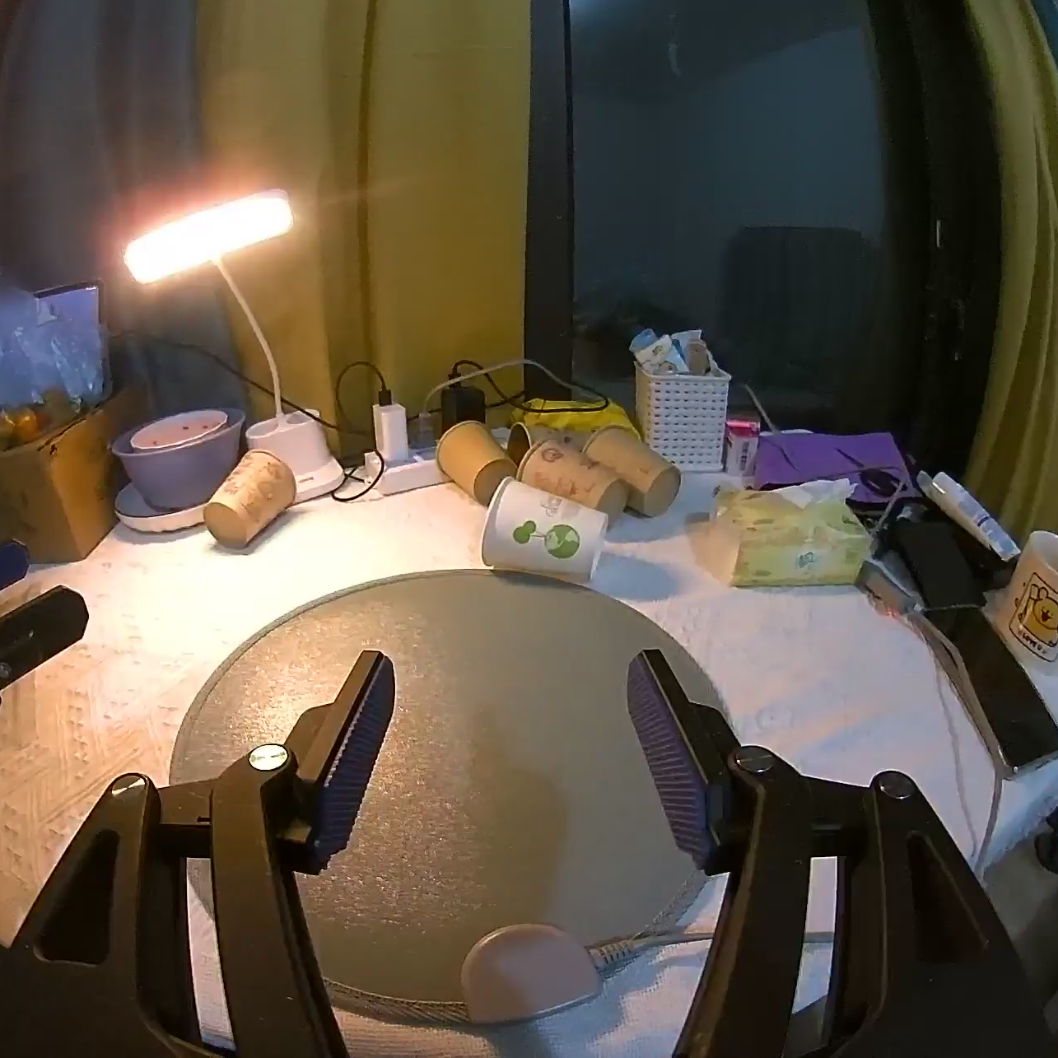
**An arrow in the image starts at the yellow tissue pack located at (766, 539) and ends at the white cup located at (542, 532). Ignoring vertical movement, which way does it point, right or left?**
left

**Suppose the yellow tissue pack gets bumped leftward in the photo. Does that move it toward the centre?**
yes

